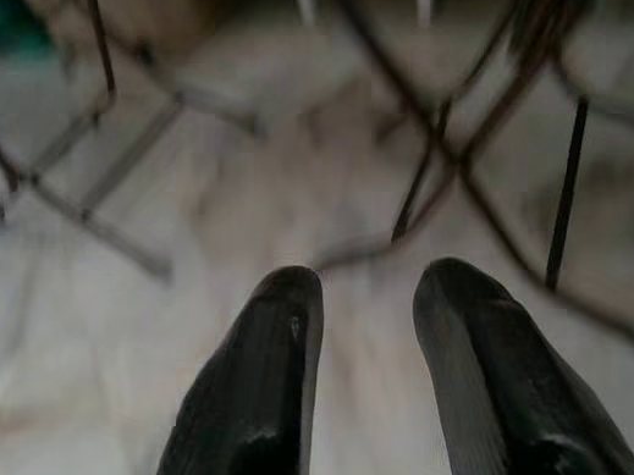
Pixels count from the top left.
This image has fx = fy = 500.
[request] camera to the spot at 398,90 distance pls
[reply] 22.8 in from the camera.
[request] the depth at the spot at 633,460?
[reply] I'd estimate 2.3 in.
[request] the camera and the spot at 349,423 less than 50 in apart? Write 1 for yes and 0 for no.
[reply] 1
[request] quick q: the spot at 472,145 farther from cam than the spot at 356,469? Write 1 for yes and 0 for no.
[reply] 0
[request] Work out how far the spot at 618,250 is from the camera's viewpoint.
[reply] Approximately 34.4 in.
